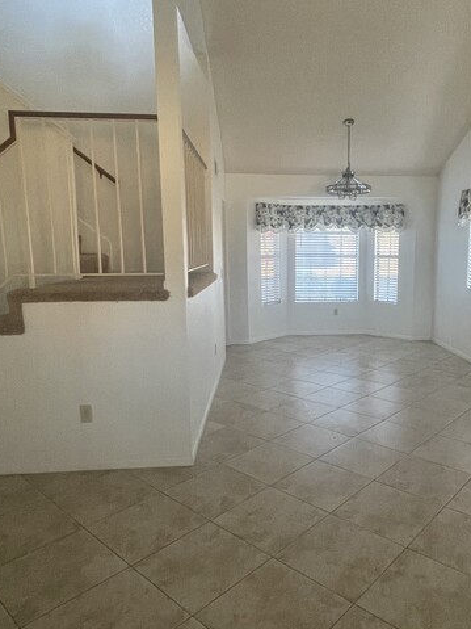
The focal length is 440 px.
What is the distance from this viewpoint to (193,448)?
2929 mm

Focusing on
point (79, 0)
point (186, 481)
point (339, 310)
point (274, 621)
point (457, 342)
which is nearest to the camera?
point (274, 621)

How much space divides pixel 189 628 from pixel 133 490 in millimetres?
1064

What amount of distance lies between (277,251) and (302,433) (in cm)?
370

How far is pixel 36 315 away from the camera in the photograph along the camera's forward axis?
277 cm

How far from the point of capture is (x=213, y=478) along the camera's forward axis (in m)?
2.68

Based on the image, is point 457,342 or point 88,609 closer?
point 88,609

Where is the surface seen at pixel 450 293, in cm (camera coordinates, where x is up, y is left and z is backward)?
(27, -281, -534)

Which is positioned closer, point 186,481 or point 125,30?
point 186,481

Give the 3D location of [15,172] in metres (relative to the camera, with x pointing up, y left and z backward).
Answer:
(1.20, 1.81, -4.09)

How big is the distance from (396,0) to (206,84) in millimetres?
1715

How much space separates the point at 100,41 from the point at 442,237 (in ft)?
14.5

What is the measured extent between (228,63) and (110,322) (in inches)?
111

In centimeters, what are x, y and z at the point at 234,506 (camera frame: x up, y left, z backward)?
(-102, -2, -237)

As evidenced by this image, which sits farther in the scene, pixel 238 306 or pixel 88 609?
pixel 238 306

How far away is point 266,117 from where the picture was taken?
4827 millimetres

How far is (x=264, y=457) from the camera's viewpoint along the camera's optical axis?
290cm

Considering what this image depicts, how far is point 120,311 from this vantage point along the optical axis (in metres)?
2.74

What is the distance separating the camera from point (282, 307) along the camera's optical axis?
661 centimetres

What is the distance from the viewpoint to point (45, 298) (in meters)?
2.73

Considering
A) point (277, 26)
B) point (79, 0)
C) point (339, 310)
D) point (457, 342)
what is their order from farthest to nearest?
point (339, 310)
point (457, 342)
point (79, 0)
point (277, 26)

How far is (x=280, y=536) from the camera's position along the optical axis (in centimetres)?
209

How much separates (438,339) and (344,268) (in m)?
1.74
